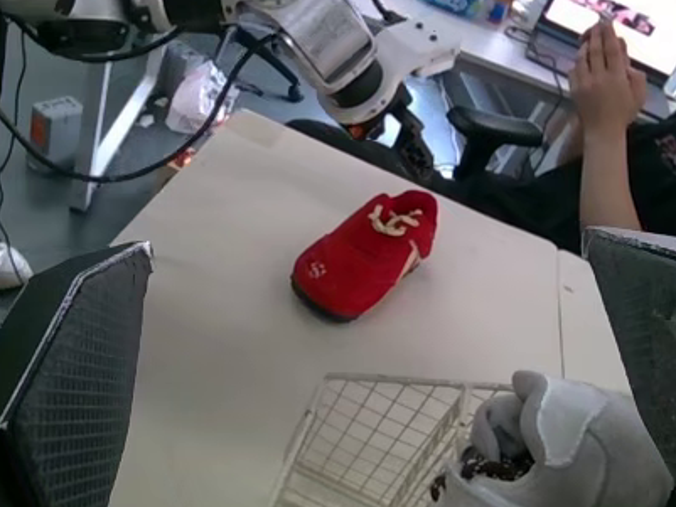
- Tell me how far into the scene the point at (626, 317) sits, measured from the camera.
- 9.3 centimetres.
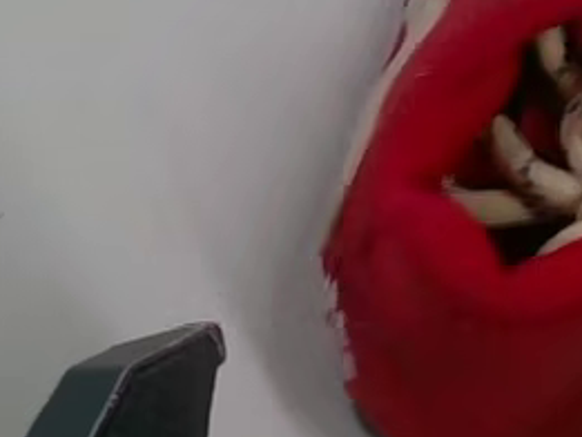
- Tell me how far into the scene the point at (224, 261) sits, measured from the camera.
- 15.1 centimetres.
